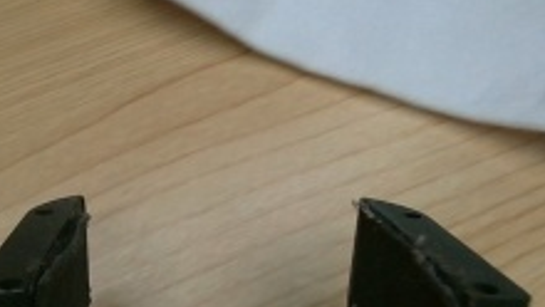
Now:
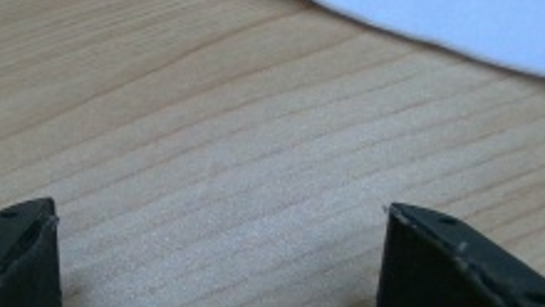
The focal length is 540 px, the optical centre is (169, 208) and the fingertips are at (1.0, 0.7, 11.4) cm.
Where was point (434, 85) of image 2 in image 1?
[369, 132]
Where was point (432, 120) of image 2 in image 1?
[368, 168]
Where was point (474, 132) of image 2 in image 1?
[409, 180]
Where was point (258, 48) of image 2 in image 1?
[195, 97]
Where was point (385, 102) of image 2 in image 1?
[318, 152]
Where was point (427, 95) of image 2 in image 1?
[362, 142]
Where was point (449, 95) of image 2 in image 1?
[384, 142]
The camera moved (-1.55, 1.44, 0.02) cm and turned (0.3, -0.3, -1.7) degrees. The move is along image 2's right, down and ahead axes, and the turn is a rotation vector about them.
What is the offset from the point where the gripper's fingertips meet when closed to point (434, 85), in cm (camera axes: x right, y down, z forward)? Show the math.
In image 1: (369, 132)
Lens distortion: small
Without the rotation = (369, 132) rotated by (-0.3, 0.3, 1.7) degrees = (374, 141)
Parallax in x = 374 − 434 = -60 px
Pixels from centre = 374 − 169 = 205 px
Depth = (focal length × move right − pixels from centre × move ahead) / parallax = (540 × (-1.55) − 205 × 0.02) / (-60) = (-837 − 4.1) / (-60) = -841.1 / (-60) = 14.0 cm
Right of the camera = (x − centre x) × depth / focal length = (434 − 169) × 14.0 / 540 = 6.9 cm
Down from the camera = (y − centre y) × depth / focal length = (85 − 208) × 14.0 / 540 = -3.2 cm
Offset = (right, down, depth) − fingertips = (6.9, -3.2, 14.0) − (1.0, 0.7, 11.4) = (5.9, -3.9, 2.6) cm
Between the fingers? no
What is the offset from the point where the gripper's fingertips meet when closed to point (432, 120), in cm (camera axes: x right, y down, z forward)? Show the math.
In image 1: (368, 168)
Lens distortion: small
Without the rotation = (368, 168) rotated by (-0.3, 0.3, 1.7) degrees = (372, 177)
Parallax in x = 372 − 432 = -60 px
Pixels from centre = 372 − 169 = 203 px
Depth = (focal length × move right − pixels from centre × move ahead) / parallax = (540 × (-1.55) − 203 × 0.02) / (-60) = (-837 − 4.06) / (-60) = -841.06 / (-60) = 14.0 cm
Right of the camera = (x − centre x) × depth / focal length = (432 − 169) × 14.0 / 540 = 6.8 cm
Down from the camera = (y − centre y) × depth / focal length = (120 − 208) × 14.0 / 540 = -2.3 cm
Offset = (right, down, depth) − fingertips = (6.8, -2.3, 14.0) − (1.0, 0.7, 11.4) = (5.8, -3.0, 2.6) cm
Between the fingers? no
